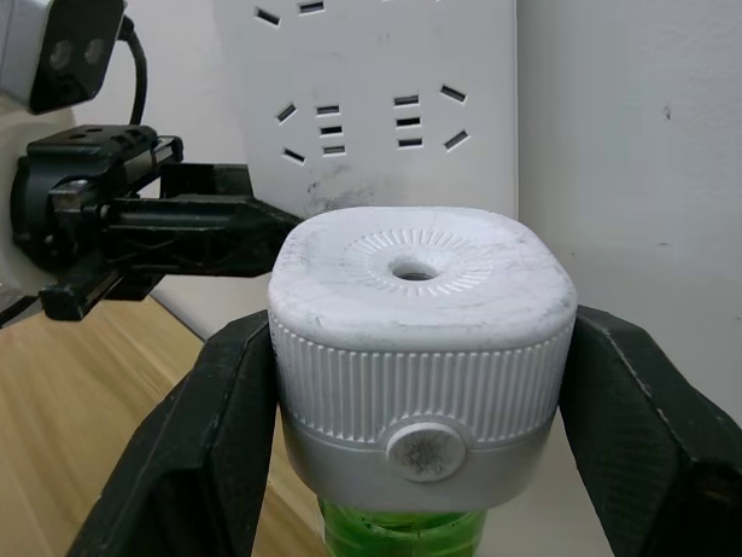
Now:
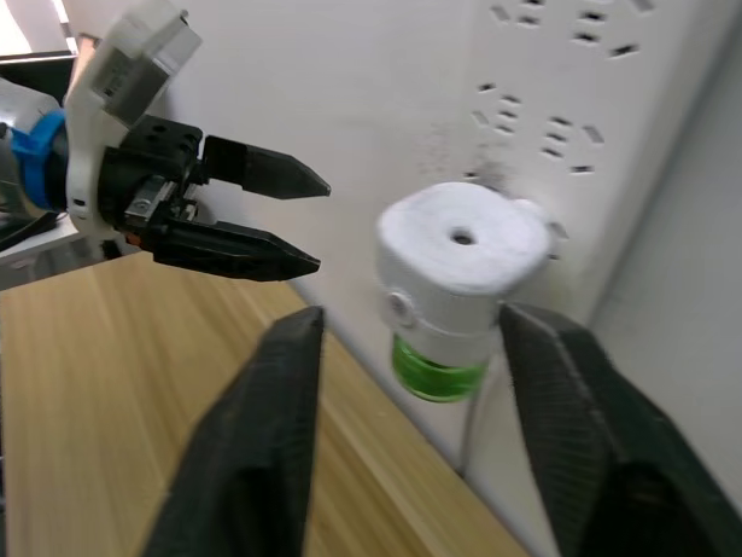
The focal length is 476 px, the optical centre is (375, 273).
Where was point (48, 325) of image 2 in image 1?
out of view
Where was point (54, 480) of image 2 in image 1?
out of view
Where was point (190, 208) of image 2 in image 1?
moved
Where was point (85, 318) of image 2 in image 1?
out of view
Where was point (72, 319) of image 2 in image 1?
out of view
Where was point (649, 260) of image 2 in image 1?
hidden
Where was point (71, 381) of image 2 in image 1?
out of view
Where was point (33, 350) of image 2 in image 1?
out of view
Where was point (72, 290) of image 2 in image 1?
out of view
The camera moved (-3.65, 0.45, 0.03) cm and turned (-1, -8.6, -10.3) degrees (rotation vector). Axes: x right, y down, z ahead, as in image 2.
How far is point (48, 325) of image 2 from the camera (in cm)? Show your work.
Match in image 1: out of view, so can't triangulate
Estimated depth ~ 51.0 cm
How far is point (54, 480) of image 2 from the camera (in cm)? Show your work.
Match in image 1: out of view, so can't triangulate
Estimated depth ~ 36.1 cm
